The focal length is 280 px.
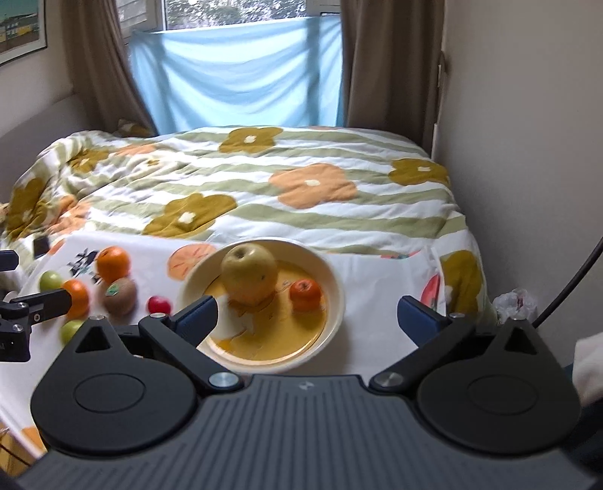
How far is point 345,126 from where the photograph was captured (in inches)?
57.26

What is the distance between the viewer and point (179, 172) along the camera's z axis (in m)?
1.039

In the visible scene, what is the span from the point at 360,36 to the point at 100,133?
154.8 centimetres

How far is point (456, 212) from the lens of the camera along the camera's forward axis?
75.2 centimetres

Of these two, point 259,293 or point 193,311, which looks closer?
point 193,311

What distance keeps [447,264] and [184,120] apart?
1.666 m

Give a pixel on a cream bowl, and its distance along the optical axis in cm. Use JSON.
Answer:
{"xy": [335, 302], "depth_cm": 32.0}

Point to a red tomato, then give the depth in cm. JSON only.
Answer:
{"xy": [159, 304], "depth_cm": 31.7}

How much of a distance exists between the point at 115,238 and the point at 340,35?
1442mm

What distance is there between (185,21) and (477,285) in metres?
1.863

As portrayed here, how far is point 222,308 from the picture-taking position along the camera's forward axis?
1.098 ft

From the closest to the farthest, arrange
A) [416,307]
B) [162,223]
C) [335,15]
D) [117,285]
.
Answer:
1. [416,307]
2. [117,285]
3. [162,223]
4. [335,15]

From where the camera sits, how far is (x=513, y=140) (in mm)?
665

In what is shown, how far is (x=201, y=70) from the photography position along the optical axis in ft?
4.528

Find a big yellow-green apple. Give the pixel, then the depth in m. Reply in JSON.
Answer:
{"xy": [249, 279], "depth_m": 0.314}

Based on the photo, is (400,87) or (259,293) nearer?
(259,293)

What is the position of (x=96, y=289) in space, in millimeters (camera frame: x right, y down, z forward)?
(-335, 91, 354)

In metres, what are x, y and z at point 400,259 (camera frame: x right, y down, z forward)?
(0.144, 0.040, 0.405)

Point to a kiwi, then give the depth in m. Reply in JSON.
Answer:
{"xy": [119, 296], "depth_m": 0.309}

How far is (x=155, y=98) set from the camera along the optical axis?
1474 mm

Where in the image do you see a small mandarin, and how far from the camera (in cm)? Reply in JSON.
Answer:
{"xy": [305, 295], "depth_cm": 32.2}

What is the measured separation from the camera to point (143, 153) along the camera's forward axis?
3.681ft
